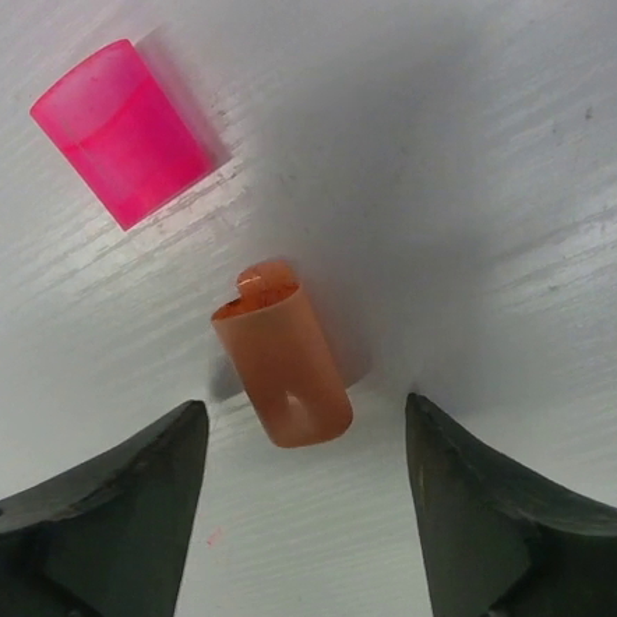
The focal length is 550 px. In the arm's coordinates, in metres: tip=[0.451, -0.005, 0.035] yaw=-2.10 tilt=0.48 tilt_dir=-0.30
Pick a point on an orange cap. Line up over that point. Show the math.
Orange cap: pixel (271, 335)
Spot straight below the gripper: (305, 410)
Error right in the image ≈ -0.004 m
Error up in the image ≈ 0.027 m
Image right, in the arm's axes = (cos(yaw), sin(yaw)) = (cos(-2.10), sin(-2.10)) = (-0.505, -0.863)
Image up, in the arm's axes = (-sin(yaw), cos(yaw)) = (0.863, -0.505)
Move = error right × image right + error up × image up = -0.004 × (-0.505, -0.863) + 0.027 × (0.863, -0.505) = (0.025, -0.010) m
New position = tip + move = (0.451, -0.005) + (0.025, -0.010) = (0.476, -0.015) m
Distance to move = √(0.025² + (-0.010)²) = 0.027 m
Lined up before the move (within 0.02 m)? 0.027 ≥ 0.02, so no
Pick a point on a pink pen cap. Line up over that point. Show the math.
Pink pen cap: pixel (106, 115)
Spot straight below the gripper: (305, 410)
Error right in the image ≈ -0.038 m
Error up in the image ≈ 0.075 m
Image right, in the arm's axes = (cos(yaw), sin(yaw)) = (cos(-2.10), sin(-2.10)) = (-0.505, -0.863)
Image up, in the arm's axes = (-sin(yaw), cos(yaw)) = (0.863, -0.505)
Move = error right × image right + error up × image up = -0.038 × (-0.505, -0.863) + 0.075 × (0.863, -0.505) = (0.084, -0.005) m
New position = tip + move = (0.451, -0.005) + (0.084, -0.005) = (0.535, -0.010) m
Distance to move = √(0.084² + (-0.005)²) = 0.084 m
Lined up before the move (within 0.02 m)? 0.084 ≥ 0.02, so no
